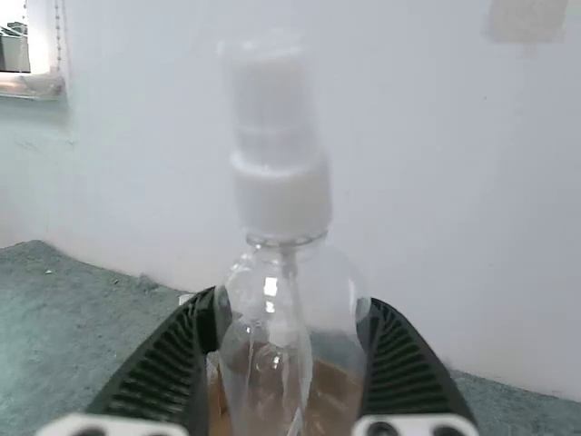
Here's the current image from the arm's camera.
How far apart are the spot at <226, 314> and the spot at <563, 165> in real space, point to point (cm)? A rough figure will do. 39 centimetres
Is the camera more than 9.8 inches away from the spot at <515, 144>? yep
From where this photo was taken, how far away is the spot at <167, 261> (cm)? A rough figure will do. 61 centimetres
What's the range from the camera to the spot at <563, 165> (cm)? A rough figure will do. 38 centimetres
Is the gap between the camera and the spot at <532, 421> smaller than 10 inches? nope
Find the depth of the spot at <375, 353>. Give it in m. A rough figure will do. 0.10 metres
